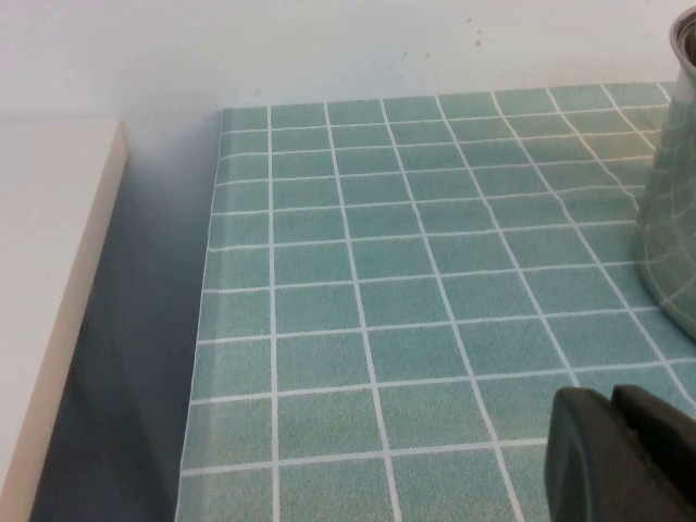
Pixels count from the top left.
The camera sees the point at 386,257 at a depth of 41.5 cm.
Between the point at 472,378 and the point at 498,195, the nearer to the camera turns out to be the point at 472,378.
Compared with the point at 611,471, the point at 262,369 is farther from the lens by 26.0 cm.
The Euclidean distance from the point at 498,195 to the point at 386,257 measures 11.0 cm.
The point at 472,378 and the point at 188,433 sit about 14.2 cm from each other.
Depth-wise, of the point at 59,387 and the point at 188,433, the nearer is the point at 188,433.
